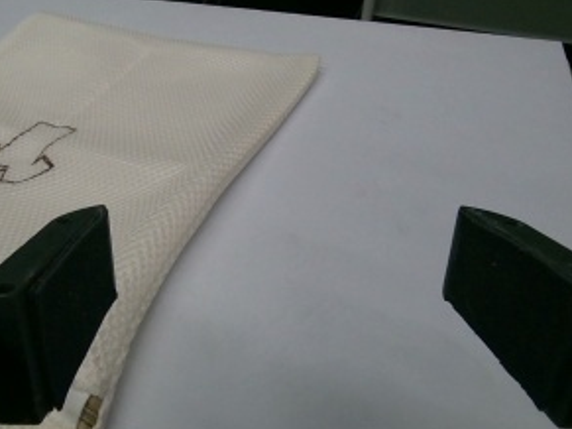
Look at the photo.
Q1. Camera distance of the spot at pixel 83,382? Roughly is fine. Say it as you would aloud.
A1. Sixteen centimetres

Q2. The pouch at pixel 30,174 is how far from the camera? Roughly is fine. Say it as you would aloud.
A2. Twenty-four centimetres

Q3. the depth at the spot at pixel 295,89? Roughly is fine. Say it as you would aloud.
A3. Thirty-two centimetres

